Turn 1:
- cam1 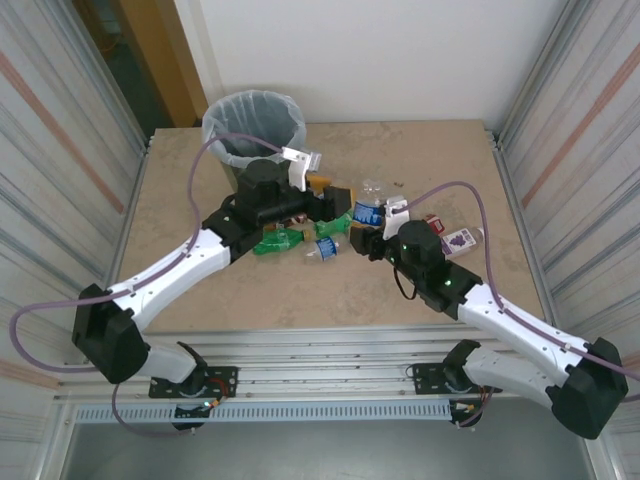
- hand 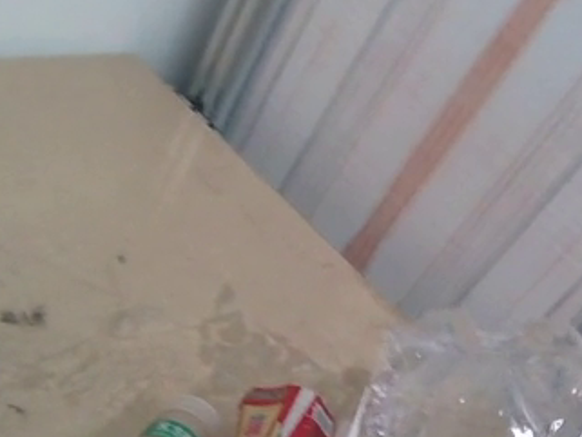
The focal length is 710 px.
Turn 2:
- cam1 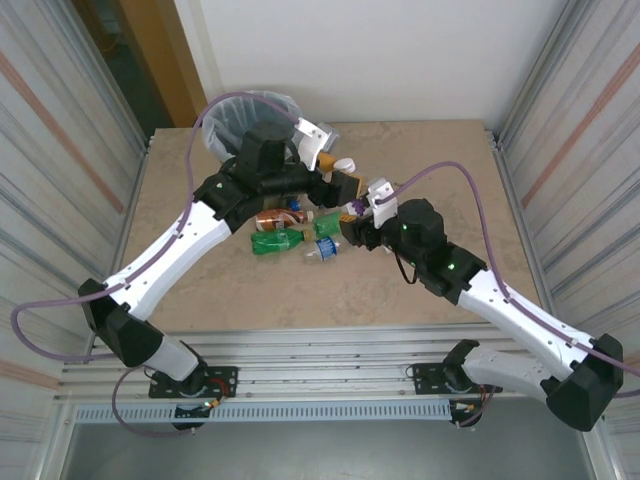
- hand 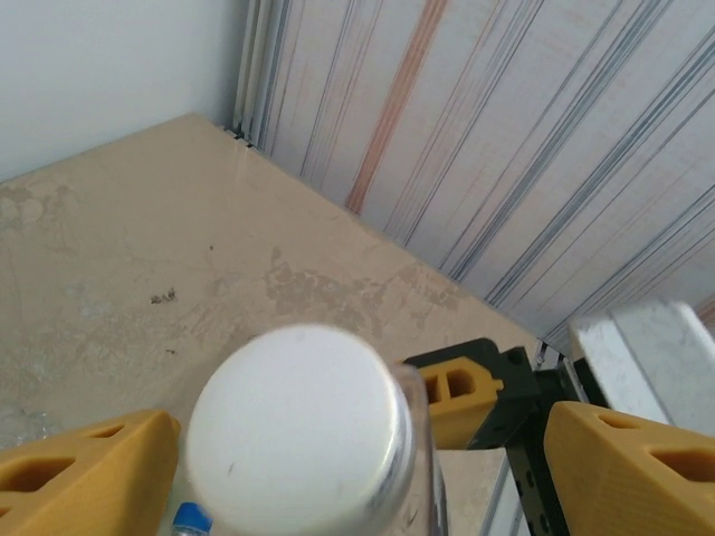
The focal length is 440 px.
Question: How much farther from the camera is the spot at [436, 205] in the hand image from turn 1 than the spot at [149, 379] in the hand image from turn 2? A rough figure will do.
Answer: 27 cm

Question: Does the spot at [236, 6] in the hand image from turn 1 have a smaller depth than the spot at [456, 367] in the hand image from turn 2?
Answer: no

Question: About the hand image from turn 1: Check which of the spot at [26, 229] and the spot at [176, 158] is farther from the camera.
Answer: the spot at [176, 158]

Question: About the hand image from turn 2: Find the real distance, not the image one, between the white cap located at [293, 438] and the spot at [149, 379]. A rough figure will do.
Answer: approximately 43 cm

